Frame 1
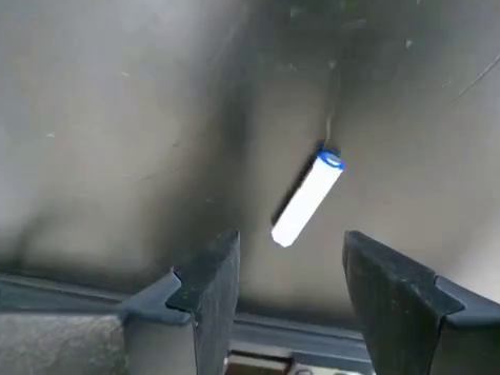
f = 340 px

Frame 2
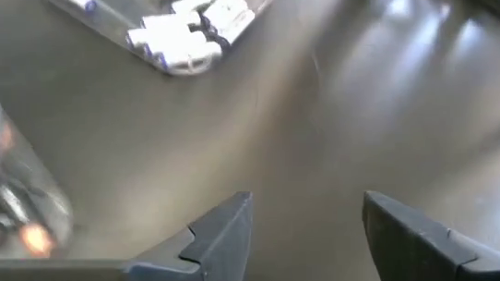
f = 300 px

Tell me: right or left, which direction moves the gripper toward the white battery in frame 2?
left
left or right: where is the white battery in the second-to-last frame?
right
